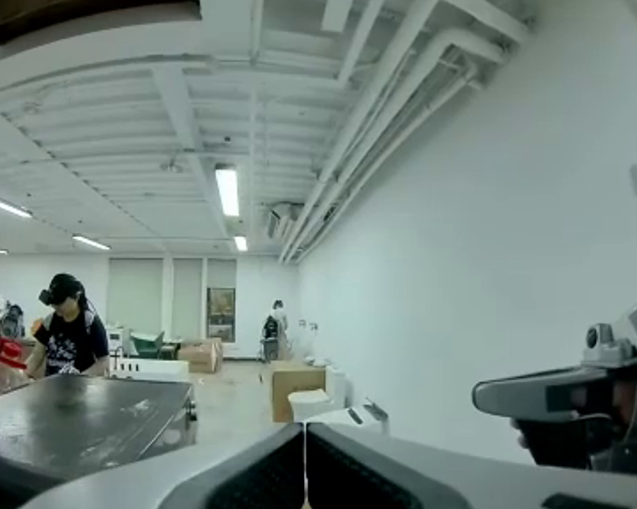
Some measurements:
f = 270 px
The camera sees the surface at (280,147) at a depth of 8 feet.
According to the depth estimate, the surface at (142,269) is 15 feet from the camera.
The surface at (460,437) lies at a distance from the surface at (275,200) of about 11 feet.
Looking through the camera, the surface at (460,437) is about 4 feet away.
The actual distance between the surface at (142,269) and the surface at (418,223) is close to 16 feet.
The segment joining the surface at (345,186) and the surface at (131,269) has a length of 14 feet.
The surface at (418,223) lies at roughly 6 feet from the camera.
